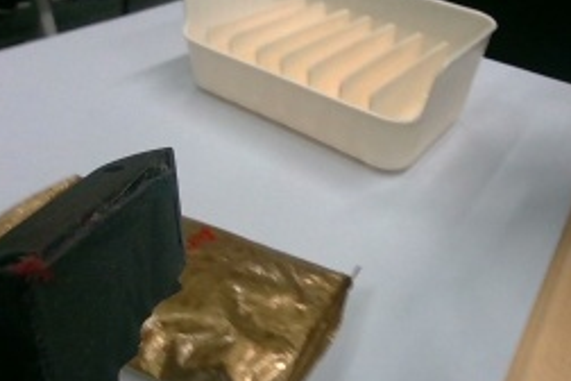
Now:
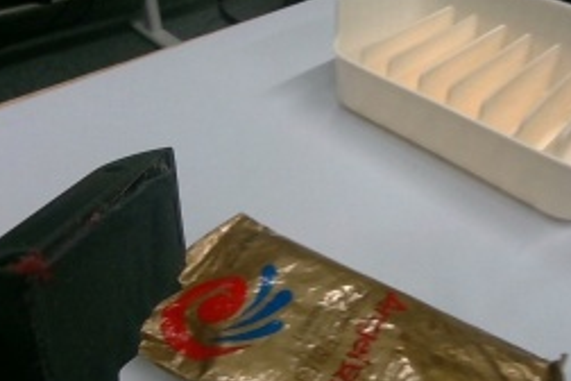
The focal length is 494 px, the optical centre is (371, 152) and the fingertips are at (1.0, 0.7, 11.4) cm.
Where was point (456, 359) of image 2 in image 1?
[253, 273]
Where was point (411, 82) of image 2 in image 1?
[250, 57]
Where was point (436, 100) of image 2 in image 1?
[269, 71]
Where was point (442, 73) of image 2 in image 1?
[279, 48]
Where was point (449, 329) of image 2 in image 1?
[253, 252]
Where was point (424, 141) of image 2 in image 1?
[269, 112]
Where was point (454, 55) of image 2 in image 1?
[291, 34]
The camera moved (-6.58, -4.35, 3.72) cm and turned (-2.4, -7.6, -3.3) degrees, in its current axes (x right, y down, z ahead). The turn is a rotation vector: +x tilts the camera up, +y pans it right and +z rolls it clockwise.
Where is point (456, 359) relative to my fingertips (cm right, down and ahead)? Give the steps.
Same point in image 1: (253, 273)
Lens distortion: small
With the camera's turn undone = (253, 273) rotated by (2.4, 7.6, 3.3) degrees = (315, 244)
Shift in x = 315 − 456 = -141 px
Pixels from centre = 315 − 371 = -56 px
Depth = (focal length × move right − pixels from centre × move ahead) / shift = (494 × (-6.58) − (-56) × 3.72) / (-141) = (-3250.52 − (-208.32)) / (-141) = -3042.2 / (-141) = 21.6 cm
Right of the camera = (x − centre x) × depth / focal length = (456 − 371) × 21.6 / 494 = 3.7 cm
Down from the camera = (y − centre y) × depth / focal length = (359 − 152) × 21.6 / 494 = 9.1 cm
Offset = (right, down, depth) − fingertips = (3.7, 9.1, 21.6) − (1.0, 0.7, 11.4) = (2.7, 8.4, 10.2) cm
Between the fingers? no
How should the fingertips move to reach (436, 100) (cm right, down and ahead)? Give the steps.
Same point in image 1: (269, 71)
Lens distortion: small
With the camera's turn undone = (269, 71) rotated by (2.4, 7.6, 3.3) degrees = (341, 47)
Shift in x = 341 − 436 = -95 px
Pixels from centre = 341 − 371 = -30 px
Depth = (focal length × move right − pixels from centre × move ahead) / shift = (494 × (-6.58) − (-30) × 3.72) / (-95) = (-3250.52 − (-111.6)) / (-95) = -3138.92 / (-95) = 33.0 cm
Right of the camera = (x − centre x) × depth / focal length = (436 − 371) × 33.0 / 494 = 4.3 cm
Down from the camera = (y − centre y) × depth / focal length = (100 − 152) × 33.0 / 494 = -3.5 cm
Offset = (right, down, depth) − fingertips = (4.3, -3.5, 33.0) − (1.0, 0.7, 11.4) = (3.3, -4.2, 21.6) cm
Between the fingers? no
